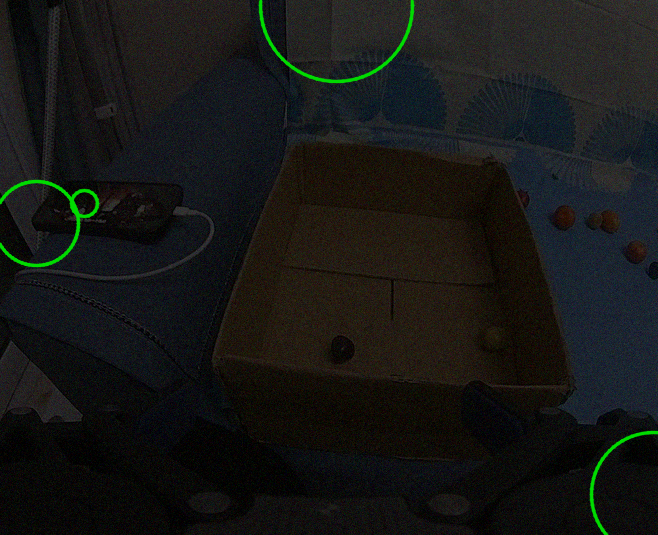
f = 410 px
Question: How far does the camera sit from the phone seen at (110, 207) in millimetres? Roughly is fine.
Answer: about 355 mm

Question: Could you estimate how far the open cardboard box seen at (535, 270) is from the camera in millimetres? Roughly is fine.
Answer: about 367 mm

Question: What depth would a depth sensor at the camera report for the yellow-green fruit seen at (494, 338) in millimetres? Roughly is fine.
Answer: about 394 mm

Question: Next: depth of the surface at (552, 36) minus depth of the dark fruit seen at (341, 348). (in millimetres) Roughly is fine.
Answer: about 244 mm

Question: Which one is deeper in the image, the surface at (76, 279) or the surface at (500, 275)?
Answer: the surface at (500, 275)

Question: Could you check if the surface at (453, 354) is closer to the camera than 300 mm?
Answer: no

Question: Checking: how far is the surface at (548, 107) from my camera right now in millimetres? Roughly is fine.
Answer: about 712 mm

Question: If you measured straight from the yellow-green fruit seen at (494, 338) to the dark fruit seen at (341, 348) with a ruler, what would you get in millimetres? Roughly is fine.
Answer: about 159 mm

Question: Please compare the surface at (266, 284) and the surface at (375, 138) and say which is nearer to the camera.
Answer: the surface at (266, 284)

